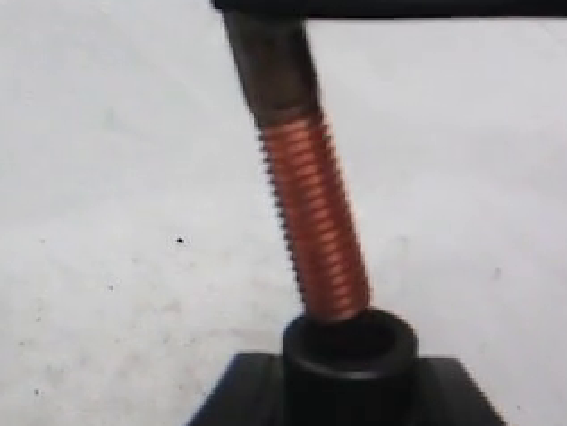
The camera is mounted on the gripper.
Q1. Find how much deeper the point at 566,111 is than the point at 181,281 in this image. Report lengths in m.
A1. ~0.248 m

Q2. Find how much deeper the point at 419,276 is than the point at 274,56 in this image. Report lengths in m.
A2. ~0.423 m

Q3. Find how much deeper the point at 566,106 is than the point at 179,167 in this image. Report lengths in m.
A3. ~0.195 m

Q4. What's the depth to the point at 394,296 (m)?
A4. ~0.507 m

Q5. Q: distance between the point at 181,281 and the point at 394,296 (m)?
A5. ~0.124 m

